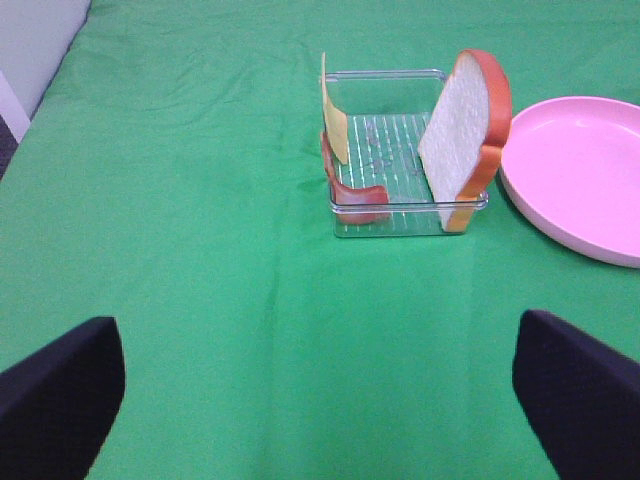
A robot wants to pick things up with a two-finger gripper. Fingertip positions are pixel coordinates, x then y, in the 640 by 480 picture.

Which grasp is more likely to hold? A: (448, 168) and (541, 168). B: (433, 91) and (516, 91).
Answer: B

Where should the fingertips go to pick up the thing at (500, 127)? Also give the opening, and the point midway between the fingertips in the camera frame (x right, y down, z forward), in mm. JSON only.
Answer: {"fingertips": [[435, 90], [519, 101]], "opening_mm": 67, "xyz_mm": [130, -100, 406]}

